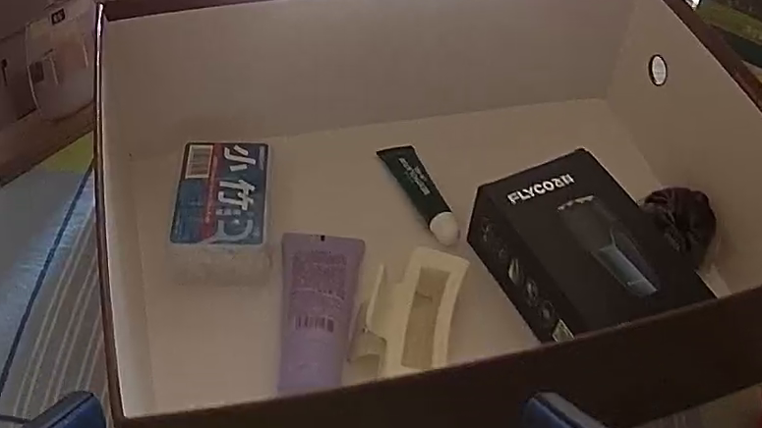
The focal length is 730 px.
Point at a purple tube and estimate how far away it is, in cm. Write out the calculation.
Location: (316, 307)
Edges: (280, 313), (356, 315)
Size in the image = sqrt((356 - 280)**2 + (315 - 313)**2) = 76 px
True size ~ 3.8 cm
Depth = focal length * true size / size in the image = 730 * 3.8 / 76 = 36.5 cm
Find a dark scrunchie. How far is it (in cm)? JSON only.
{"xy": [684, 214], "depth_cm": 39.0}
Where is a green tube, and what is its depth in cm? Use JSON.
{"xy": [414, 185], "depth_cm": 43.6}
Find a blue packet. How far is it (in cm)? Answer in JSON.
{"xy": [222, 194], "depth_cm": 39.4}
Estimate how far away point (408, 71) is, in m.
0.447
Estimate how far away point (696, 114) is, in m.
0.402
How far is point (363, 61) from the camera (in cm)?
43.3
